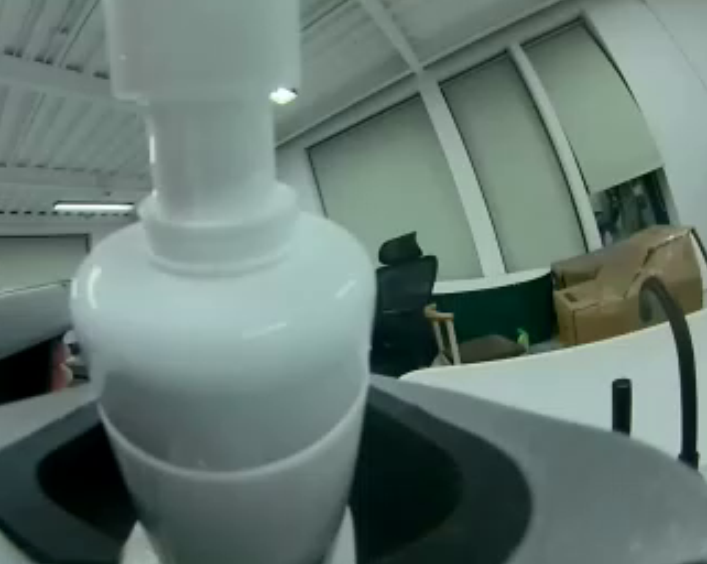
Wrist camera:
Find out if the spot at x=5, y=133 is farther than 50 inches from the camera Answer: yes
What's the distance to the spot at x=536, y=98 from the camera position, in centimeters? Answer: 289.5 centimeters
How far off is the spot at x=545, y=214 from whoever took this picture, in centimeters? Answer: 317.8 centimeters
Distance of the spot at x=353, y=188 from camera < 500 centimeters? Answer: yes
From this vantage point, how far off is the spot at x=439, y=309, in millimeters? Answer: 2904 millimeters
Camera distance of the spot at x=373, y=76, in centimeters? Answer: 328.7 centimeters
